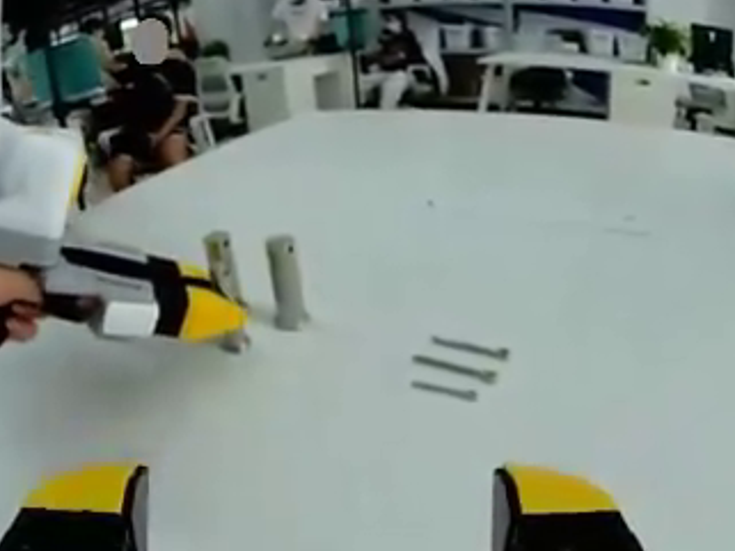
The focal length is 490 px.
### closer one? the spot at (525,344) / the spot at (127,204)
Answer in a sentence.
Of the two, the spot at (525,344) and the spot at (127,204), the one nearest the camera is the spot at (525,344).

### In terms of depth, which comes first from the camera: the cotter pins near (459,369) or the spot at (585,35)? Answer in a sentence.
Of the cotter pins near (459,369) and the spot at (585,35), nearest the camera position is the cotter pins near (459,369).

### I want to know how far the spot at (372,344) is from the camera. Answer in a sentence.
Along the camera's viewing axis, the spot at (372,344) is 31.2 cm out.

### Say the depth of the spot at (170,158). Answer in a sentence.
Seen from the camera, the spot at (170,158) lies at a depth of 217.2 cm.

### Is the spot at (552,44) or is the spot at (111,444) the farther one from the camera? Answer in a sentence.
Between the spot at (552,44) and the spot at (111,444), the one lying at greater depth is the spot at (552,44).

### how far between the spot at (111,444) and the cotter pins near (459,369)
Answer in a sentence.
The actual distance between the spot at (111,444) and the cotter pins near (459,369) is close to 20.6 cm.

